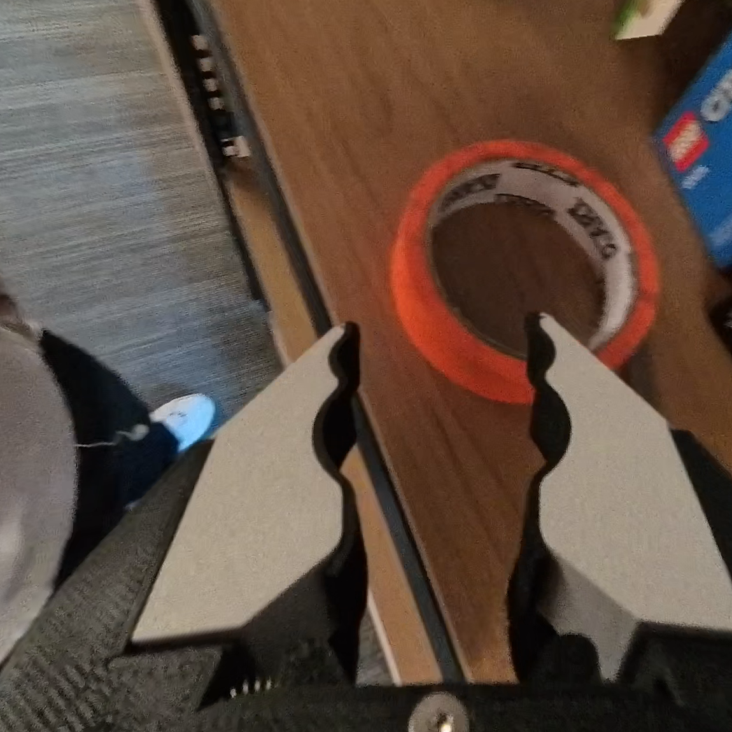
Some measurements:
1. Judging by depth only, is the spot at column 49, row 638 nearer to the viewer than the tape at column 432, row 327? Reply YES or NO.
YES.
2. how far apart the spot at column 571, row 330 and the tape at column 432, row 327
Close to 6.6 centimetres.
3. Along the viewing direction, how far away is the spot at column 571, row 330?
The spot at column 571, row 330 sits about 19.5 centimetres away.
